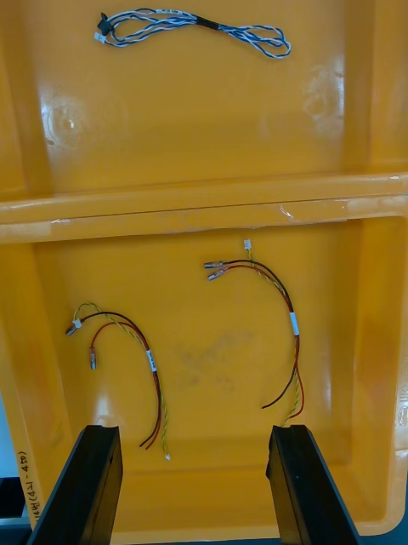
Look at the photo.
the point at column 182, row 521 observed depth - 31.8 centimeters
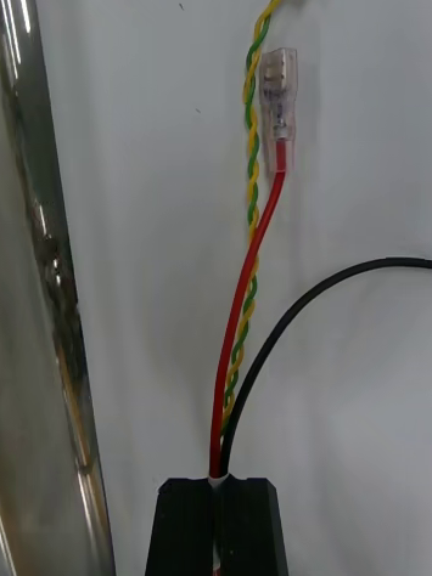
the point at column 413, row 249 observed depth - 10.4 centimeters
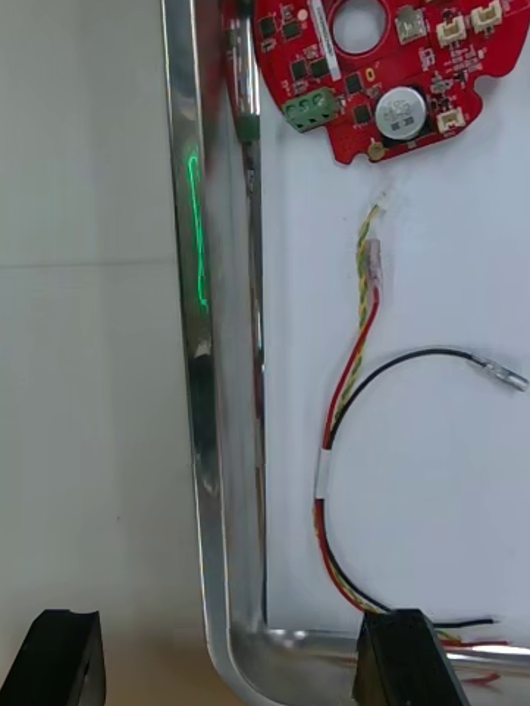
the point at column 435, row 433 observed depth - 23.4 centimeters
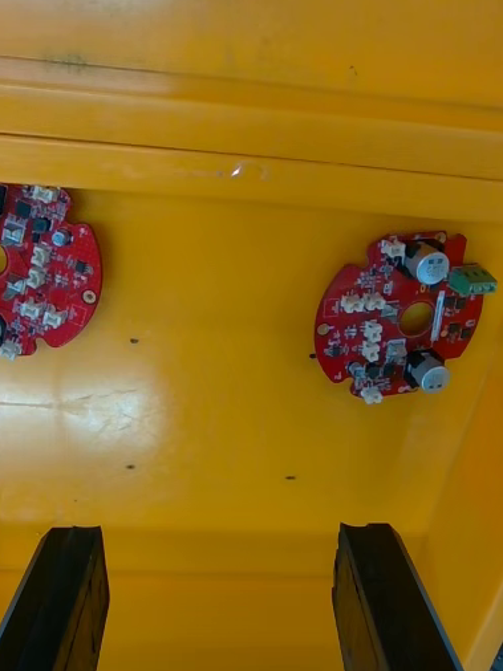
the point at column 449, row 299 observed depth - 26.6 centimeters
